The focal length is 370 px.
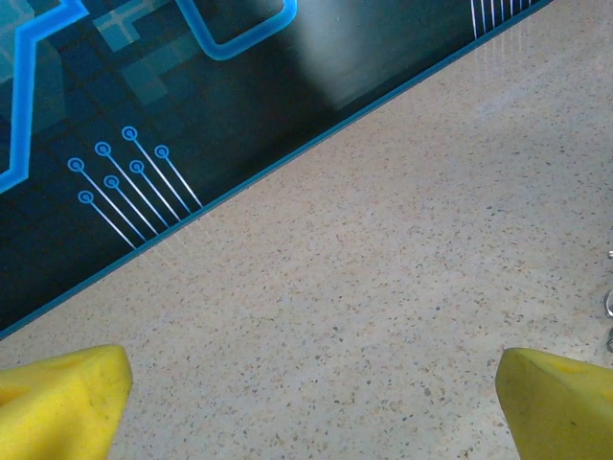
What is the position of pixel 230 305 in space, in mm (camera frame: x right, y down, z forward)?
(-73, 73, 359)

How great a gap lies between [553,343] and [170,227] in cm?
46.1

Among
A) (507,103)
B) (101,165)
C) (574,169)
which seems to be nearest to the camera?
(574,169)

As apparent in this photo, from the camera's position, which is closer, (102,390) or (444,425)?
(102,390)

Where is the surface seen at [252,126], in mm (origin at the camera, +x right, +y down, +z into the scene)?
(-74, -141, 512)

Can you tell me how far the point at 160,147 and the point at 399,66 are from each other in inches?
14.31

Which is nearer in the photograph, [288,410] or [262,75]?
[288,410]

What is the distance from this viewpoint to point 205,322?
13.97 inches

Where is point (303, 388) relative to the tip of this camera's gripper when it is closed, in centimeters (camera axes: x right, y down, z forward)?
(-0.4, 8.1, 17.7)

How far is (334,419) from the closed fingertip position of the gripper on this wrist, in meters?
0.180

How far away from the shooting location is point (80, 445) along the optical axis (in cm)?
7.7

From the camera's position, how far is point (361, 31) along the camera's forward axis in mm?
506

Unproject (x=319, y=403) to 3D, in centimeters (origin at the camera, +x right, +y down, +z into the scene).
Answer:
(0.9, 12.1, 25.8)

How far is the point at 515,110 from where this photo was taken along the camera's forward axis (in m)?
0.404

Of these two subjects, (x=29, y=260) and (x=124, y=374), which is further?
(x=29, y=260)

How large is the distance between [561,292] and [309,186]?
279 mm

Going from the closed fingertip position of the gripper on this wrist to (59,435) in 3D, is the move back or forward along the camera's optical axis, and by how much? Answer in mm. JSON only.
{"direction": "back", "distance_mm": 23}

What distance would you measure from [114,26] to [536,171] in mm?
451

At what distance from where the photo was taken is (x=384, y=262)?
12.79 inches

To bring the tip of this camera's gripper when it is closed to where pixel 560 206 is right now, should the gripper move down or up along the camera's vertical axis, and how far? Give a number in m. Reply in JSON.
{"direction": "up", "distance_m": 0.053}

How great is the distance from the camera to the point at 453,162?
1.255 feet

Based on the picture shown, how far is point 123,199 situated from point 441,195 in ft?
1.297

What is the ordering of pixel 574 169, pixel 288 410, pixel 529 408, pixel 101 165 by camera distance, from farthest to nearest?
pixel 101 165
pixel 574 169
pixel 288 410
pixel 529 408

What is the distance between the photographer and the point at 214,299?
1.224 feet

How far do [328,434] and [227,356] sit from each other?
0.372 ft

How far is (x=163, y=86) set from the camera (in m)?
0.444

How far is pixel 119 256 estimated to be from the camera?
52.5cm
